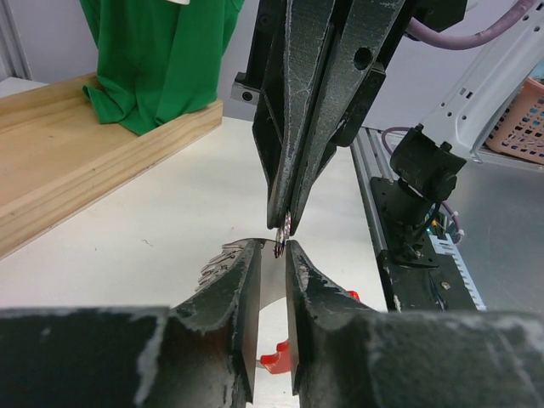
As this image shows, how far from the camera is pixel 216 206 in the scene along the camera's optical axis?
48.6cm

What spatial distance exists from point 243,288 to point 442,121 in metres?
0.416

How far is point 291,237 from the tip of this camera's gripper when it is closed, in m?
0.320

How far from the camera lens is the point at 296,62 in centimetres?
13.6

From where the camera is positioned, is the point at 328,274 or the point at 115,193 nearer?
the point at 328,274

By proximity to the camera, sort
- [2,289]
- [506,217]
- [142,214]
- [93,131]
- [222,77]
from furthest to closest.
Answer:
[222,77]
[506,217]
[93,131]
[142,214]
[2,289]

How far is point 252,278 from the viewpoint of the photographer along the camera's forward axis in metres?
0.107

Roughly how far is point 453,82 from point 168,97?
0.584 metres

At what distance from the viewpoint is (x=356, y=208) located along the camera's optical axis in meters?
0.546

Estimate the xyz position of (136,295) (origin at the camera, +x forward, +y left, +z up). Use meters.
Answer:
(0.358, 0.153, -0.100)

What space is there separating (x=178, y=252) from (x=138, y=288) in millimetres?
64

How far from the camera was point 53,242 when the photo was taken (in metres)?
0.388

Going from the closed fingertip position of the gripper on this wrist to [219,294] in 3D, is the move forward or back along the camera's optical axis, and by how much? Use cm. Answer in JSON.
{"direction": "back", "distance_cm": 6.3}

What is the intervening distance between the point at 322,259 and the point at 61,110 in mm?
518

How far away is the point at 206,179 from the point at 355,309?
1.565ft

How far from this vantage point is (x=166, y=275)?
383mm

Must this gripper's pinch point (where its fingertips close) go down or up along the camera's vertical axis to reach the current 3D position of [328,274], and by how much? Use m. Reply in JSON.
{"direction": "down", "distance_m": 0.073}

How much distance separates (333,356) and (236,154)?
567mm

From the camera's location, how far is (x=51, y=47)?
26.67 inches

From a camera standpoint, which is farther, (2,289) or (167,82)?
(167,82)

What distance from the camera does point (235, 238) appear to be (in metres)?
0.447

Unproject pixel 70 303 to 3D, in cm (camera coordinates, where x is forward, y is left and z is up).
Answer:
(33.7, 21.2, -10.3)

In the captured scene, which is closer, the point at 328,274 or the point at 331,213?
the point at 328,274

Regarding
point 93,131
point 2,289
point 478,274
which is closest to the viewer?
point 2,289

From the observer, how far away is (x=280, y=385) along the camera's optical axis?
1.037 ft

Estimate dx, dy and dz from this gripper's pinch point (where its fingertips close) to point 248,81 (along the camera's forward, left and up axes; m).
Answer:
(0.038, 0.014, 0.088)

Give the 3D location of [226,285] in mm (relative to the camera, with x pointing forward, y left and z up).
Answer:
(93, 14, -23)
